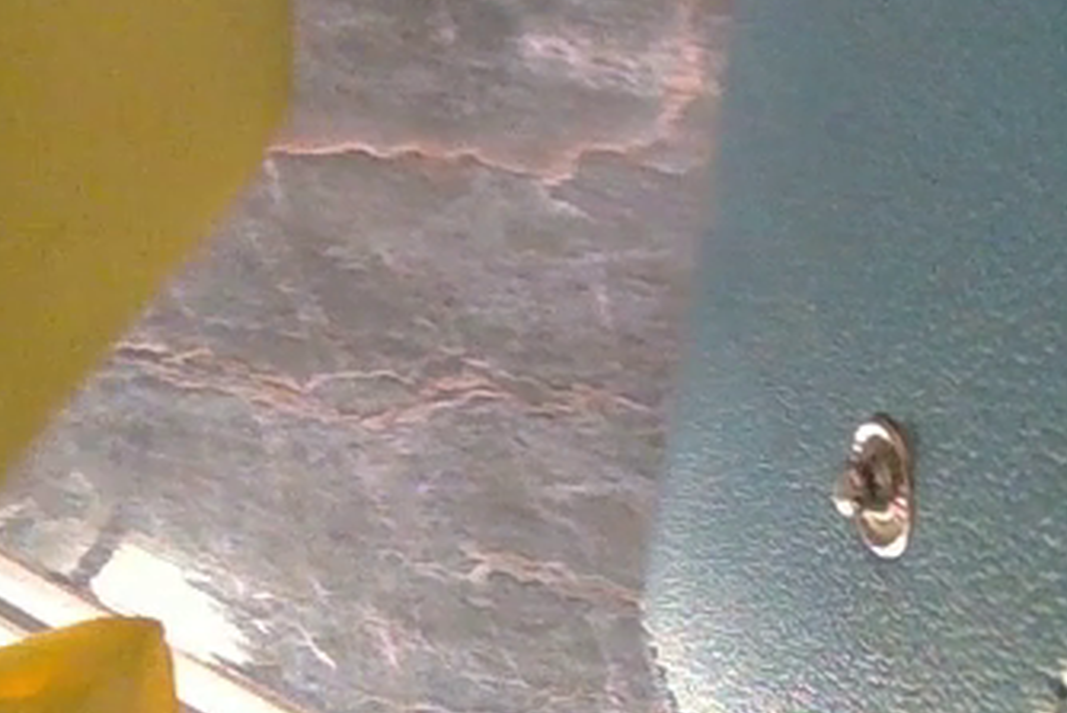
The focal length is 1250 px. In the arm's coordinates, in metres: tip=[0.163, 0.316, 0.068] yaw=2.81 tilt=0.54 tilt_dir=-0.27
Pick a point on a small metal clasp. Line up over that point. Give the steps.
Small metal clasp: at (876, 484)
Going straight down, the gripper lands at: (694, 457)
Gap right in the image ~ 0.020 m
Gap up in the image ~ 0.021 m (measured in the arm's xy plane; from this camera angle, the point appears below the landing spot)
Image right, in the arm's axes = (cos(yaw), sin(yaw)) = (cos(2.81), sin(2.81)) = (-0.946, 0.326)
Image up, in the arm's axes = (-sin(yaw), cos(yaw)) = (-0.326, -0.946)
Move = gap right * image right + gap up * image up = 0.020 * (-0.946, 0.326) + 0.021 * (-0.326, -0.946) = (-0.026, -0.013) m
New position = tip + move = (0.163, 0.316) + (-0.026, -0.013) = (0.137, 0.303) m
Length of the move = sqrt((-0.026)**2 + (-0.013)**2) = 0.029 m
Already lined up (within 0.02 m)? 0.029 >= 0.02, so no
